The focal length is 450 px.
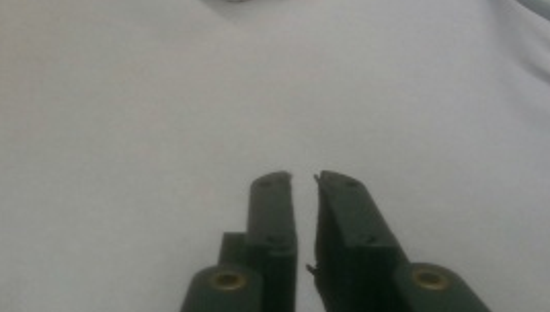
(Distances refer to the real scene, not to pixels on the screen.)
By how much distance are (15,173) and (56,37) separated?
0.069 meters

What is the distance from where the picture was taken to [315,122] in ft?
0.590

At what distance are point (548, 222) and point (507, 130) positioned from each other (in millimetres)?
42

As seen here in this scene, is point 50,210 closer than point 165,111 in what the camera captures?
Yes

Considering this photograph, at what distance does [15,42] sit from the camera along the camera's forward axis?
0.190 m

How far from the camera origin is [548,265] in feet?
0.508

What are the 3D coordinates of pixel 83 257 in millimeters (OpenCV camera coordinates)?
(-63, 33, 142)

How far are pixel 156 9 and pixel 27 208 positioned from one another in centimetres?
10.8

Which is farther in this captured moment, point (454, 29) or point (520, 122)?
point (454, 29)

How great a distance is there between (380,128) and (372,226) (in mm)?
105

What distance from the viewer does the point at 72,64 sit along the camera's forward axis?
18.5cm

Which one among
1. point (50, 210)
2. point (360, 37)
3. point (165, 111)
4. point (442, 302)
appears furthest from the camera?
point (360, 37)

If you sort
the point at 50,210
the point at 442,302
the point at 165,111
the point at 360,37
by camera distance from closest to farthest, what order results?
the point at 442,302
the point at 50,210
the point at 165,111
the point at 360,37

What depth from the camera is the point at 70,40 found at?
0.633 ft

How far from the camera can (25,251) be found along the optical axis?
0.141 meters

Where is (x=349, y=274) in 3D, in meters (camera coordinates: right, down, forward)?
(0.013, 0.020, 0.076)

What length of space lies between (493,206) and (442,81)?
0.201 feet

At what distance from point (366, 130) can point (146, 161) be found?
0.086 m

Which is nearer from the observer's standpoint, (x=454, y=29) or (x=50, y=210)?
(x=50, y=210)

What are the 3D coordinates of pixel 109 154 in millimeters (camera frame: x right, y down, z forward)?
(-61, 0, 163)

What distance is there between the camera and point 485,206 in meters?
0.166

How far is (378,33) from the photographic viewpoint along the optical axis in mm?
211

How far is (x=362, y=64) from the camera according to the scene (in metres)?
0.200
